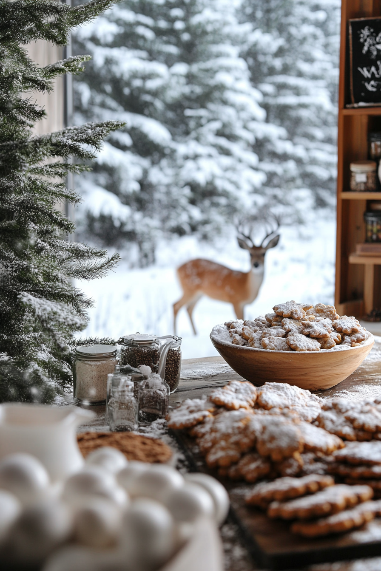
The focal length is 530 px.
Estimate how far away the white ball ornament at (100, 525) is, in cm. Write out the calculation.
Edges: (97, 497), (97, 547)
Real span ≈ 4.1 cm
Apparent span = 547 - 497 = 50 px
Depth = focal length · real span / apparent span = 530 · 4.1 / 50 = 43.5 cm
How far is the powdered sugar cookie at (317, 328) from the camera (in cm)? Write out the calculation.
Edges: (302, 330), (333, 329)
Real span ≈ 6.4 cm
Apparent span = √((333 - 302)² + (330 - 329)²) = 31 px
Depth = focal length · real span / apparent span = 530 · 6.4 / 31 = 109.4 cm
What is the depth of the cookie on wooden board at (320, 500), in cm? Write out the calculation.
Edges: (269, 516), (372, 488)
Real span ≈ 11.6 cm
Apparent span = √((372 - 269)² + (516 - 488)²) = 107 px
Depth = focal length · real span / apparent span = 530 · 11.6 / 107 = 57.5 cm
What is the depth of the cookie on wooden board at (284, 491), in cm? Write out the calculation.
Edges: (246, 502), (330, 475)
Real span ≈ 10.3 cm
Apparent span = √((330 - 246)² + (502 - 475)²) = 88 px
Depth = focal length · real span / apparent span = 530 · 10.3 / 88 = 62.0 cm
